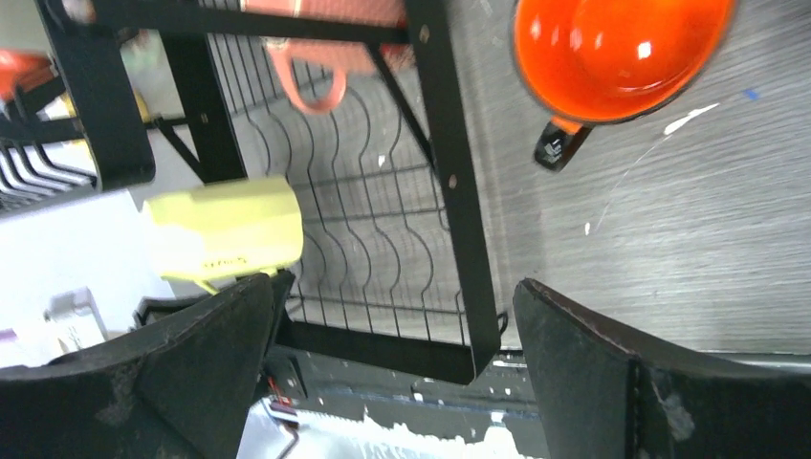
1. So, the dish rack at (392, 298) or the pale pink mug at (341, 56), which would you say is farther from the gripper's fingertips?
The dish rack.
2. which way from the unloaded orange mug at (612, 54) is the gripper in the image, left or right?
Left.
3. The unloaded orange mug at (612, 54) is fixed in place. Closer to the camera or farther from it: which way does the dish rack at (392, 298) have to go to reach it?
Closer.
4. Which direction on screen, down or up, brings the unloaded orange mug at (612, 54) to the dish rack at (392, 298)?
Down.
